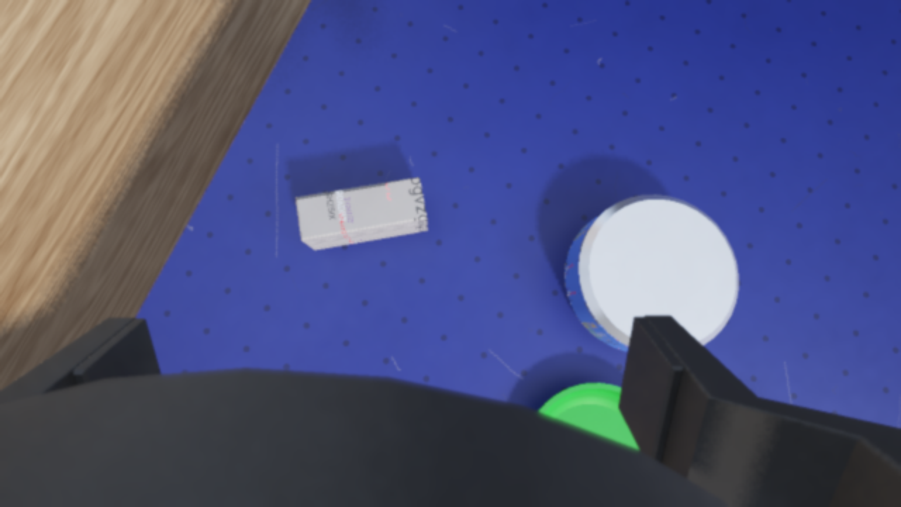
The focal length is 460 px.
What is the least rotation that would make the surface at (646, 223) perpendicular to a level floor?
90°
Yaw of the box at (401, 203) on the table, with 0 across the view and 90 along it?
11°
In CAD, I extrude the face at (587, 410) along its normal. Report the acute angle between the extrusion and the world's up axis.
2°
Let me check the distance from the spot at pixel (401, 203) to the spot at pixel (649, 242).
5.2 inches
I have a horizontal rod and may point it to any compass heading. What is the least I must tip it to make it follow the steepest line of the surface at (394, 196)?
0°
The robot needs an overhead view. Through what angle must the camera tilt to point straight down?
10°
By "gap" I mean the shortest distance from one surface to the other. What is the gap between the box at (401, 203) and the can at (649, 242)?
3.3 inches
